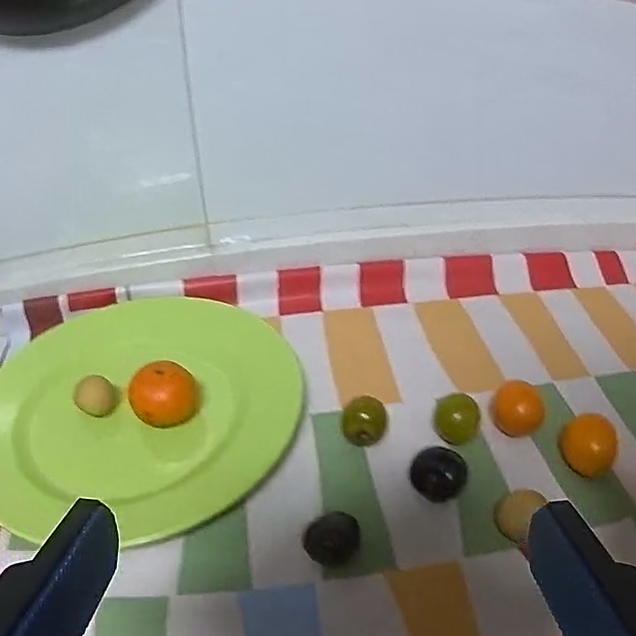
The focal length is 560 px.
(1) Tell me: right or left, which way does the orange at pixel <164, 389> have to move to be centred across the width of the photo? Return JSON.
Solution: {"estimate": "right"}
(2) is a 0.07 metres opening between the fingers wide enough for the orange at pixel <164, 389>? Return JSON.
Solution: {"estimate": true}
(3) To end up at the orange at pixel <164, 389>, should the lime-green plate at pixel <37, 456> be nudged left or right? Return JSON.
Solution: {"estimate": "right"}
